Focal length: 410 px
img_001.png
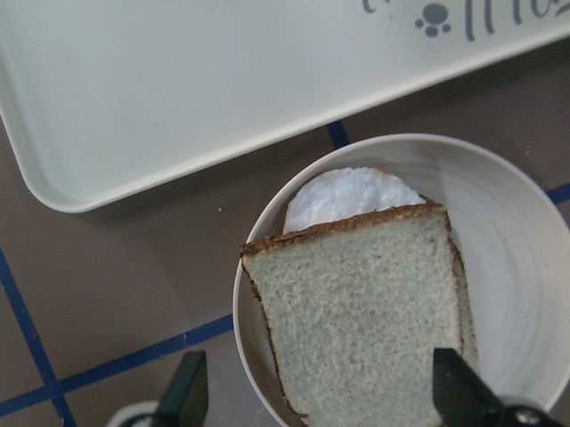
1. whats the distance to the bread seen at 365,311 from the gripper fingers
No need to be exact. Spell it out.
Three inches
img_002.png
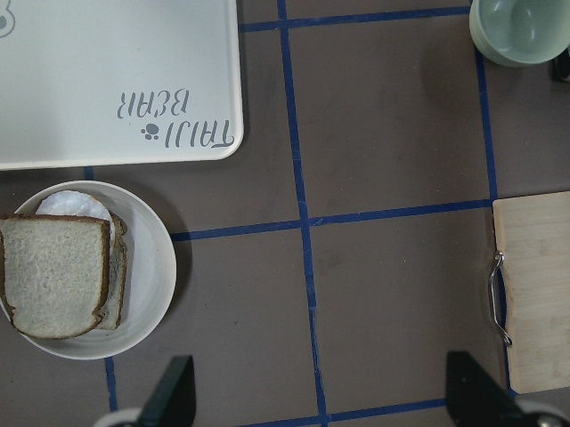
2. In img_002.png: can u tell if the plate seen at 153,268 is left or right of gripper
Left
